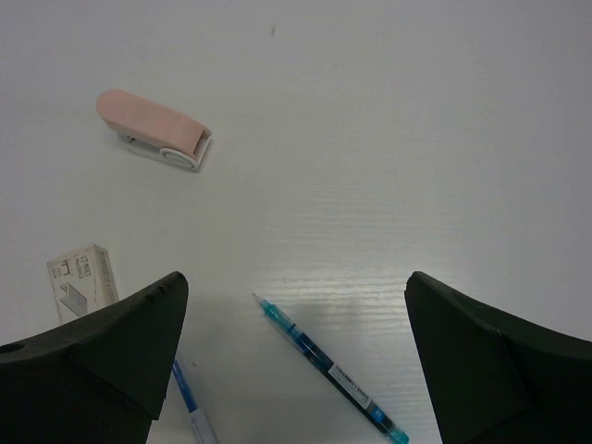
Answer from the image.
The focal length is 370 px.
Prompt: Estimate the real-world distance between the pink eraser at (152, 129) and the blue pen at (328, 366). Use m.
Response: I'd say 0.177 m.

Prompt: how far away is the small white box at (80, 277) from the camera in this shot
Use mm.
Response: Somewhere near 216 mm.

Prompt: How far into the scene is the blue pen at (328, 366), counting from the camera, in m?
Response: Roughly 0.211 m from the viewpoint.

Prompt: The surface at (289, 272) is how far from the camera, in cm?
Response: Roughly 23.1 cm from the viewpoint.

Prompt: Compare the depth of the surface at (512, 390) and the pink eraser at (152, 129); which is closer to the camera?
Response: Pretty sure it's the surface at (512, 390).

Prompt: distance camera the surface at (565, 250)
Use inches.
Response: I'd say 9.3 in.

